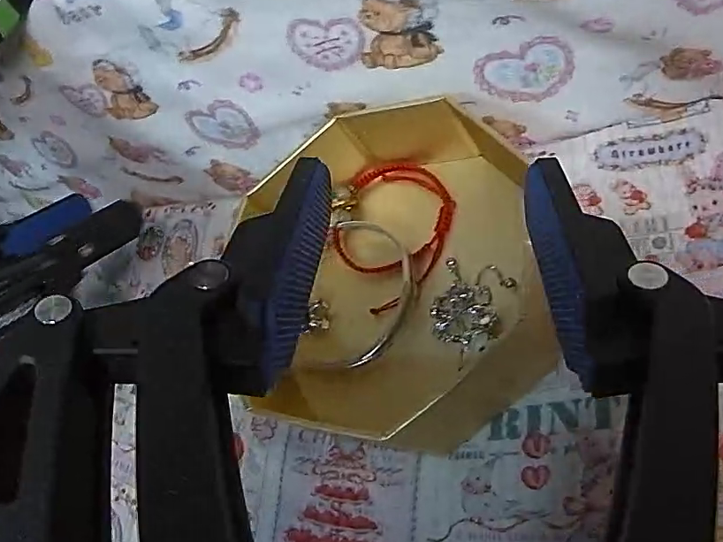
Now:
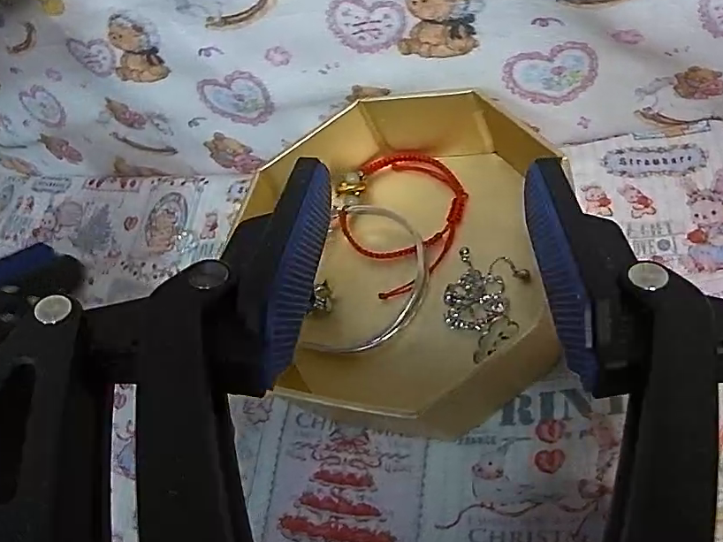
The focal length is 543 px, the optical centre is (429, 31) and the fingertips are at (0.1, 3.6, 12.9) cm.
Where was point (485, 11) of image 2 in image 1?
[441, 17]
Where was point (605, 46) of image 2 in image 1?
[576, 37]
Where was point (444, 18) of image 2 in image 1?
[401, 28]
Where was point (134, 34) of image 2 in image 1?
[118, 76]
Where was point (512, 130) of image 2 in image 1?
[484, 135]
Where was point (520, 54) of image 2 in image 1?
[488, 55]
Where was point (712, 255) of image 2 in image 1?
[713, 250]
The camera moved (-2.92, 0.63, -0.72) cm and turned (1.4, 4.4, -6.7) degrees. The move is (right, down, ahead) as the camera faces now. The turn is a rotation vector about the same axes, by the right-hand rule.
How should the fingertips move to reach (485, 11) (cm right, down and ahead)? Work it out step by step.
Same point in image 1: (441, 17)
Lens distortion: small
Without the rotation = (441, 17) rotated by (-1.4, -4.4, 6.7) degrees = (400, 29)
Parallax in x = 400 - 485 = -85 px
Pixels from centre = 400 - 429 = -29 px
Depth = (focal length · move right - pixels from centre · move ahead) / parallax = (543 · (-2.92) - (-29) · (-0.72)) / (-85) = (-1585.56 - 20.88) / (-85) = -1606.44 / (-85) = 18.9 cm
Right of the camera = (x - centre x) · depth / focal length = (485 - 429) · 18.9 / 543 = 1.9 cm
Down from the camera = (y - centre y) · depth / focal length = (11 - 31) · 18.9 / 543 = -0.7 cm
From the fingertips = (right, down, depth) - fingertips = (1.9, -0.7, 18.9) - (0.1, 3.6, 12.9) = (1.8, -4.3, 6.0) cm
Between the fingers? no
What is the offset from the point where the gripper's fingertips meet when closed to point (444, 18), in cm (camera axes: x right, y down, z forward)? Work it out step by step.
Same point in image 1: (401, 28)
Lens distortion: small
Without the rotation = (401, 28) rotated by (-1.4, -4.4, 6.7) degrees = (359, 36)
Parallax in x = 359 - 444 = -85 px
Pixels from centre = 359 - 429 = -70 px
Depth = (focal length · move right - pixels from centre · move ahead) / parallax = (543 · (-2.92) - (-70) · (-0.72)) / (-85) = (-1585.56 - 50.4) / (-85) = -1635.96 / (-85) = 19.2 cm
Right of the camera = (x - centre x) · depth / focal length = (444 - 429) · 19.2 / 543 = 0.5 cm
Down from the camera = (y - centre y) · depth / focal length = (18 - 31) · 19.2 / 543 = -0.5 cm
From the fingertips = (right, down, depth) - fingertips = (0.5, -0.5, 19.2) - (0.1, 3.6, 12.9) = (0.4, -4.1, 6.3) cm
Between the fingers? no
